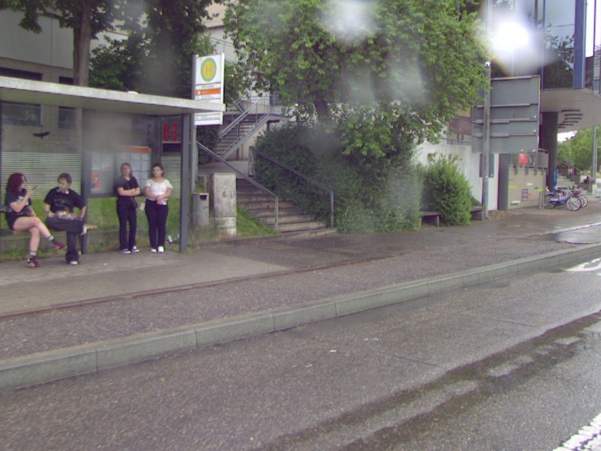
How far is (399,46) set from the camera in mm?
13150

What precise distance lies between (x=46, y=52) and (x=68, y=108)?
503 inches

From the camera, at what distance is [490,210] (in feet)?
77.4

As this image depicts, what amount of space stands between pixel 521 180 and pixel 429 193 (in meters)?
11.1

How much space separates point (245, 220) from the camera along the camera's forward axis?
13756 millimetres

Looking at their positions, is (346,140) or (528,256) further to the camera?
(346,140)

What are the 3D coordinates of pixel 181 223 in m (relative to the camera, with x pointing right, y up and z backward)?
(-2.07, 0.03, -10.66)

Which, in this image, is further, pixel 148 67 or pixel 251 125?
pixel 251 125

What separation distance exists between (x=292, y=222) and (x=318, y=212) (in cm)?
165

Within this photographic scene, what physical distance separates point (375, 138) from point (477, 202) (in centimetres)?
1031

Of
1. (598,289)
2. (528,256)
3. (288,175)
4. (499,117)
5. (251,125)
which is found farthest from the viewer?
(251,125)

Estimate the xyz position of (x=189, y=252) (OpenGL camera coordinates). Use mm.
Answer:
(-1933, -443, -10628)

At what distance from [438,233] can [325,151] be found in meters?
3.54

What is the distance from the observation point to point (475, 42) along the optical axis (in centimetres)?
1362

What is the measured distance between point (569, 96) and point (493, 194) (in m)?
6.69

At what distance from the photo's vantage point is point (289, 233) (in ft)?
44.4

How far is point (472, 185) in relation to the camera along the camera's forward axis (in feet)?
68.6

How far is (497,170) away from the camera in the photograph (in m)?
26.5

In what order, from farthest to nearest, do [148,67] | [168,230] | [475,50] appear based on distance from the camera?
[148,67] → [475,50] → [168,230]

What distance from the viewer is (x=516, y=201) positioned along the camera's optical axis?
2916 centimetres

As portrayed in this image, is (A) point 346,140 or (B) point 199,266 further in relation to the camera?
(A) point 346,140

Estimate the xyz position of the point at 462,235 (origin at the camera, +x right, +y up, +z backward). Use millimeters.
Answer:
(4083, -204, -15919)

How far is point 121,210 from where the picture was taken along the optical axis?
33.8 ft
